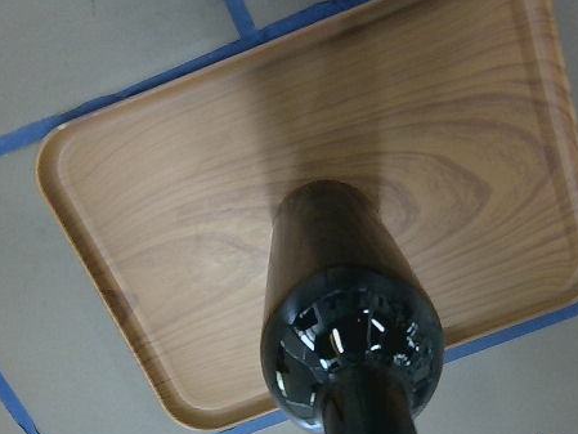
- What depth would a depth sensor at the camera report for the spot at (x=34, y=41)? No need to be exact.
- ~34 cm
- Would the spot at (x=279, y=290) be more than 10 cm from the camera in this shot? (yes/no)
- Yes
- Which has the larger depth value, the spot at (x=144, y=93) or the spot at (x=375, y=406)?
- The spot at (x=144, y=93)
- Give me the depth of the spot at (x=103, y=95). No need to be exact.
- ~35 cm
